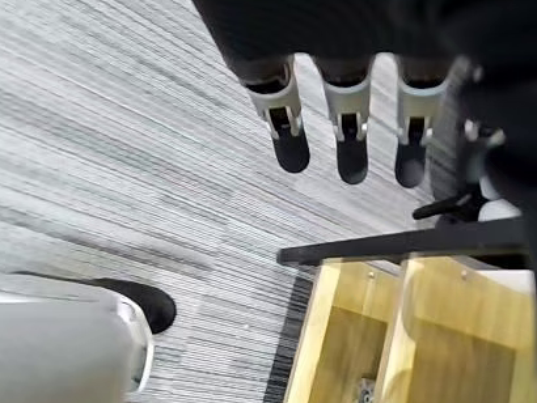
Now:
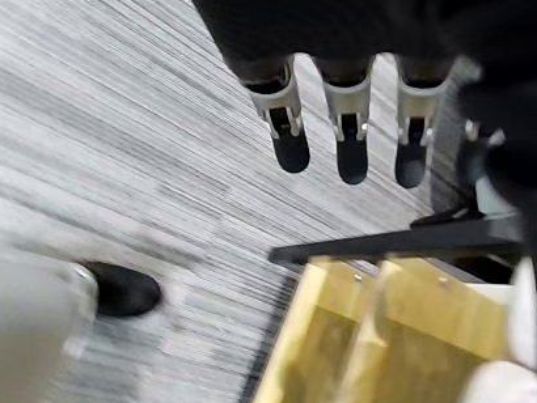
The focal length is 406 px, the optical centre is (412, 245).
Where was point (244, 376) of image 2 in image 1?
[264, 381]
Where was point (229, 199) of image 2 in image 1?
[233, 203]
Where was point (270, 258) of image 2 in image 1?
[279, 260]
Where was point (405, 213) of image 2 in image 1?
[407, 203]
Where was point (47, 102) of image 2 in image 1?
[33, 115]
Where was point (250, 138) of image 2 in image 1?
[248, 137]
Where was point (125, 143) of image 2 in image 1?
[119, 152]
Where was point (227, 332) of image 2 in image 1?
[244, 339]
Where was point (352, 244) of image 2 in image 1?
[367, 243]
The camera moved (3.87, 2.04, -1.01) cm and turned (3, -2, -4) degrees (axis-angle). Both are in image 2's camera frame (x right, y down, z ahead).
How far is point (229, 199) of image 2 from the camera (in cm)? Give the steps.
Match in image 1: (233, 203)
Lens distortion: small
Without the rotation = (233, 203) rotated by (-3, 2, 4) degrees = (253, 213)
Shift in x = 253 - 229 = 24 px
Pixels from centre = 253 - 412 = -159 px
Depth = (focal length · move right - pixels from centre · move ahead) / shift = (406 · 3.87 - (-159) · (-1.01)) / 24 = (1571.22 - 160.59) / 24 = 1410.63 / 24 = 58.8 cm
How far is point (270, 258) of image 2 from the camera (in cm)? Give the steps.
Match in image 1: (279, 260)
Lens distortion: small
Without the rotation = (279, 260) rotated by (-3, 2, 4) degrees = (293, 272)
Shift in x = 293 - 270 = 23 px
Pixels from centre = 293 - 412 = -119 px
Depth = (focal length · move right - pixels from centre · move ahead) / shift = (406 · 3.87 - (-119) · (-1.01)) / 23 = (1571.22 - 120.19) / 23 = 1451.03 / 23 = 63.1 cm
